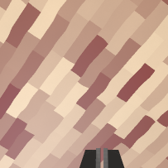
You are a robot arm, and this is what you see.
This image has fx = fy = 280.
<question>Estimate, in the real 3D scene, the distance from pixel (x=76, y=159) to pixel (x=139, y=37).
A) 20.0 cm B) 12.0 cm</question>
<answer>B</answer>
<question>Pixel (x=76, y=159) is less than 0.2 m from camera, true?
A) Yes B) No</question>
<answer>B</answer>
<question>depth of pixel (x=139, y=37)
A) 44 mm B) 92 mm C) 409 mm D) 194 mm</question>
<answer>D</answer>
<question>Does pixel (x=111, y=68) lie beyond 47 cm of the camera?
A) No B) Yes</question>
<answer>A</answer>
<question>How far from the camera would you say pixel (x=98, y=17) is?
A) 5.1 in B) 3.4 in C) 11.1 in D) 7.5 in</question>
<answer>D</answer>
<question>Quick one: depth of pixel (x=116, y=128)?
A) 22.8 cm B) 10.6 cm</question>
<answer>A</answer>
